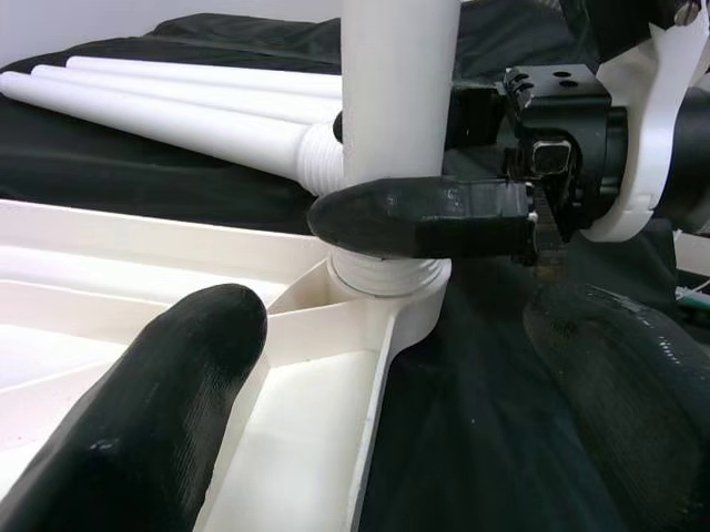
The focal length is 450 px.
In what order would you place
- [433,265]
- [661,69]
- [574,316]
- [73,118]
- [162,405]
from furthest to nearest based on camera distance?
[73,118], [433,265], [661,69], [574,316], [162,405]

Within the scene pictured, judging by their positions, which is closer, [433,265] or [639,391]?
[639,391]

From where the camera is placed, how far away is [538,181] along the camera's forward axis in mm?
149

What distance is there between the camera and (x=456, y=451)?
16.7 centimetres

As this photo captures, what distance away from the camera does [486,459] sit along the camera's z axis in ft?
0.539

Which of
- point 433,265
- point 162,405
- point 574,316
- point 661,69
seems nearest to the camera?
point 162,405

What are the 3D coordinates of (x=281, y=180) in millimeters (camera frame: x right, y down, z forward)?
(-52, -55, 293)

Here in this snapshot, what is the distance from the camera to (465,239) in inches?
5.28

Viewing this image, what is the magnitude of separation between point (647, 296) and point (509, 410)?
103mm

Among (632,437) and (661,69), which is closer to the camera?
(632,437)

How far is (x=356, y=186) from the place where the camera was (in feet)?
0.461

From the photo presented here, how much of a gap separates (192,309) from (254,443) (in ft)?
0.331

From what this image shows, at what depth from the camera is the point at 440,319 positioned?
0.214m

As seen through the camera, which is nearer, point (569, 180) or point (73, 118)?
point (569, 180)

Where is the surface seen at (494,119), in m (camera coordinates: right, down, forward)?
(0.051, -0.056, 0.175)

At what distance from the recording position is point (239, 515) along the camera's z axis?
143mm

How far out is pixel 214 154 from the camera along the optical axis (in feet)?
0.973

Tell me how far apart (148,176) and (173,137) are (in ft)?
0.103

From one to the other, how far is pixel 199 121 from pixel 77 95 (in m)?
0.133

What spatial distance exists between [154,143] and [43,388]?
0.755 ft

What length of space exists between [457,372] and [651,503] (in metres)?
0.129

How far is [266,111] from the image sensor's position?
308 mm

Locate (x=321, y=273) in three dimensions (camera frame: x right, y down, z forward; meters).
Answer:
(-0.017, 0.004, 0.194)
